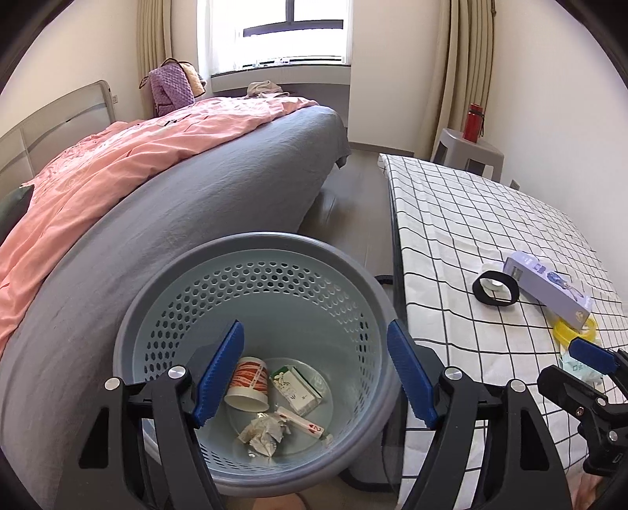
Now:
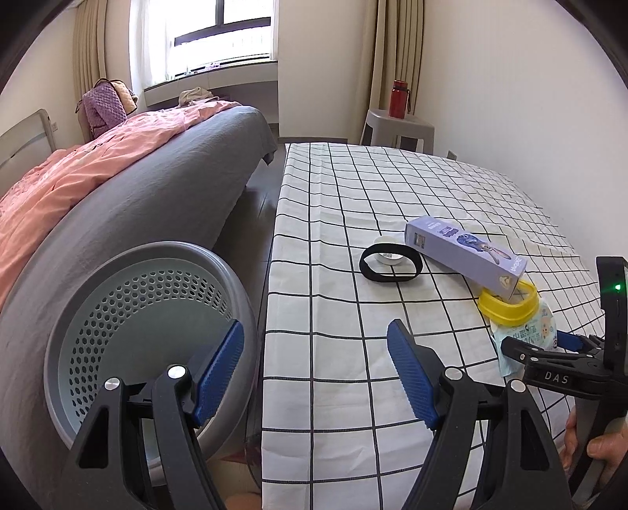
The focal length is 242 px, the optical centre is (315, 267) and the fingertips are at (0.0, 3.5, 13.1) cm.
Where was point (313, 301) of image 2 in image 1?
[445, 314]
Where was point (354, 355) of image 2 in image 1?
[473, 366]
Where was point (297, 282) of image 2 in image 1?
[431, 296]
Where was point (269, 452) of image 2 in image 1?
[412, 450]
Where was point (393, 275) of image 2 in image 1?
[496, 300]
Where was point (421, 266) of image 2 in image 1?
[518, 295]
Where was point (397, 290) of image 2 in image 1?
[498, 313]
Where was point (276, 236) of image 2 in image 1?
[405, 249]
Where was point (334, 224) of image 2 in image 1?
[447, 245]
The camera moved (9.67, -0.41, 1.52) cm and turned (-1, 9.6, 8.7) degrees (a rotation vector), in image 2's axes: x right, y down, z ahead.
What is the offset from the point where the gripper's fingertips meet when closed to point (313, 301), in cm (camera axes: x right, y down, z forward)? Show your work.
Match in image 1: (445, 314)
Lens distortion: too large to triangulate
Depth ≈ 21.3 cm
Right of the camera = (x − centre x) × depth ÷ focal length = (313 − 315) × 21.3 ÷ 242 = -0.2 cm
Down from the camera = (y − centre y) × depth ÷ focal length = (301 − 267) × 21.3 ÷ 242 = 3.0 cm
Offset = (right, down, depth) − fingertips = (-0.2, 3.0, 21.3) − (0.0, 3.5, 13.1) = (-0.2, -0.5, 8.2) cm
Is that point where the fingertips would close? no
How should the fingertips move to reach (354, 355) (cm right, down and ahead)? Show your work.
Match in image 1: (473, 366)
Lens distortion: too large to triangulate
Depth ≈ 18.5 cm
Right of the camera ≈ 3.2 cm
Down from the camera ≈ 7.1 cm
Offset = (right, down, depth) − fingertips = (3.2, 7.1, 18.5) − (0.0, 3.5, 13.1) = (3.2, 3.6, 5.4) cm
Is that point where the fingertips would close? no
